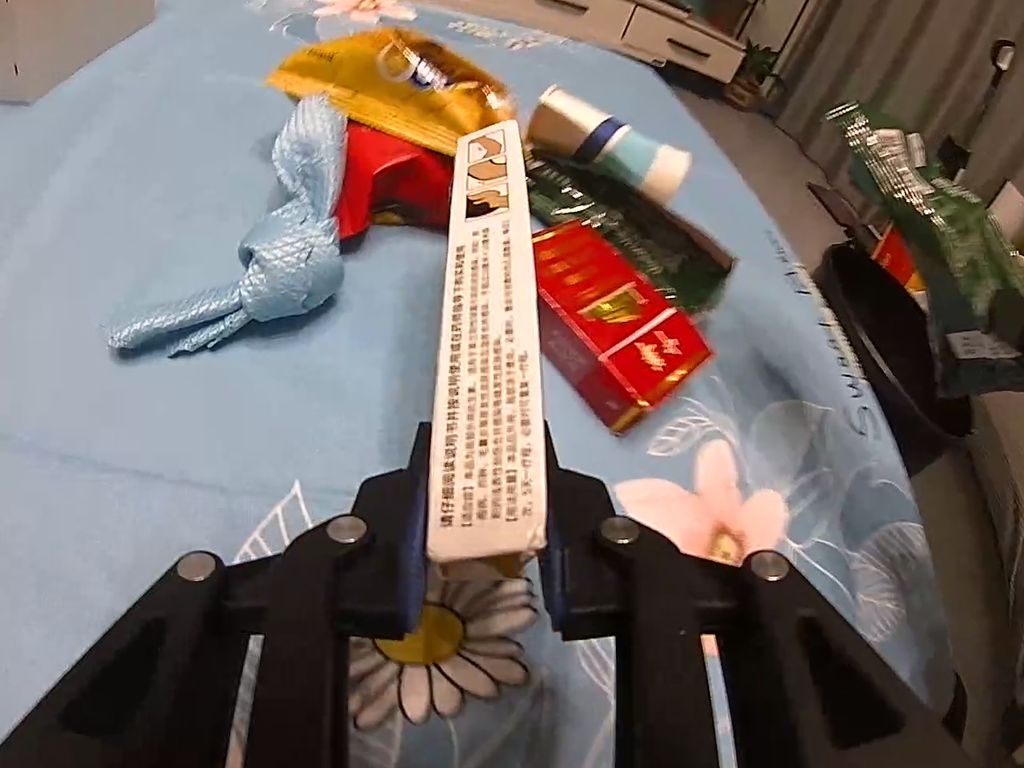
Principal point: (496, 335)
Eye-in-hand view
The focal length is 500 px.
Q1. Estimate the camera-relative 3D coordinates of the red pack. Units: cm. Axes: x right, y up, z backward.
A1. (5.2, -0.5, -19.0)

